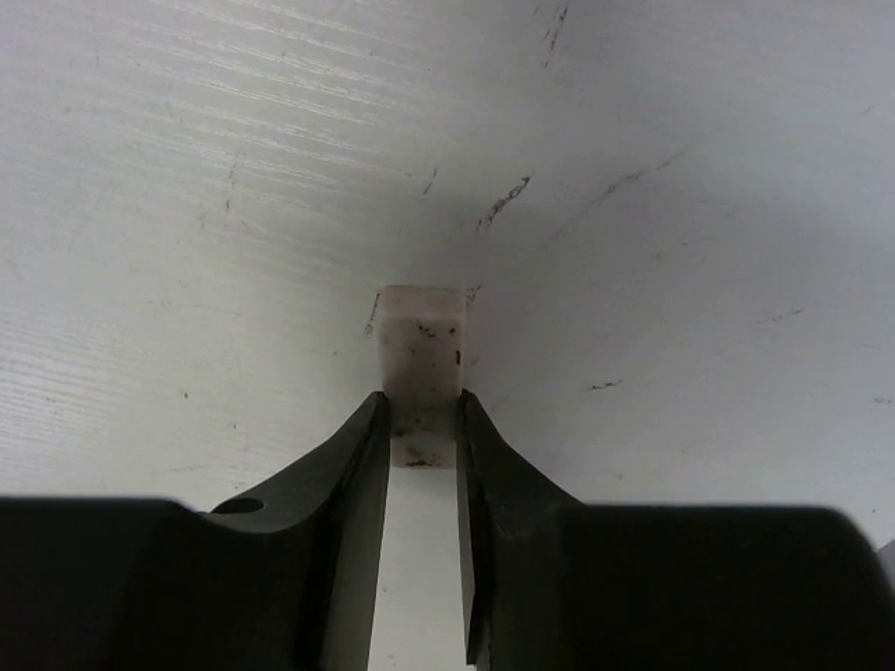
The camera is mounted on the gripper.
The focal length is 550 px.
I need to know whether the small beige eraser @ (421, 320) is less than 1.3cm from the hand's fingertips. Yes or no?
No
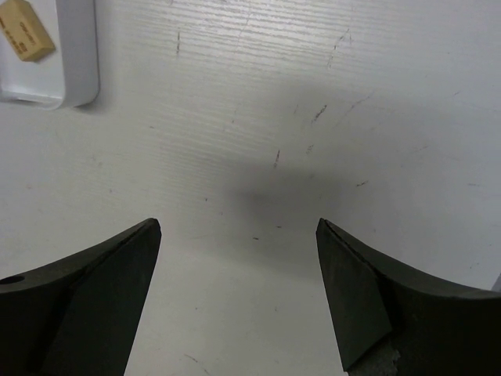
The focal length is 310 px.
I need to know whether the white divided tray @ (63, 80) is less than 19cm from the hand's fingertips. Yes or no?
Yes
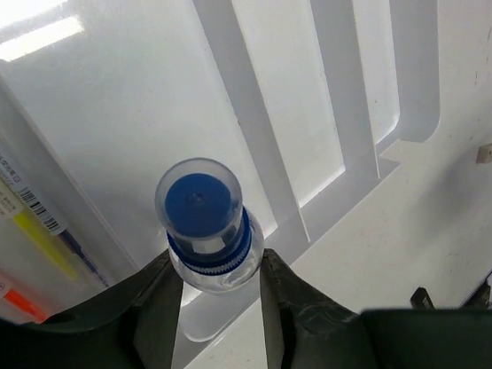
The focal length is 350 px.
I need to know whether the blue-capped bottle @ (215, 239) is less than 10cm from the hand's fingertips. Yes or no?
Yes
